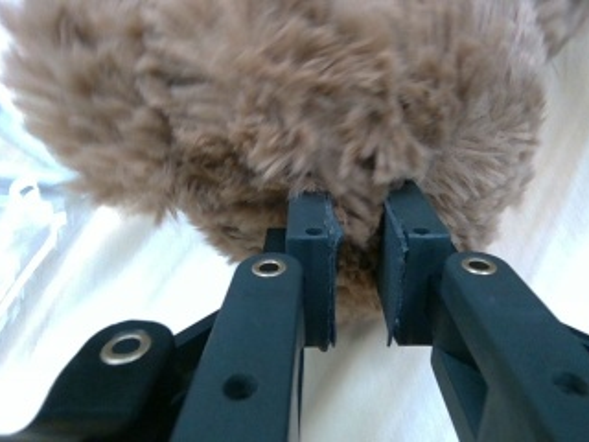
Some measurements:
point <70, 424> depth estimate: 2 inches
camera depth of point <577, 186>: 7 inches
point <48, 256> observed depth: 8 inches
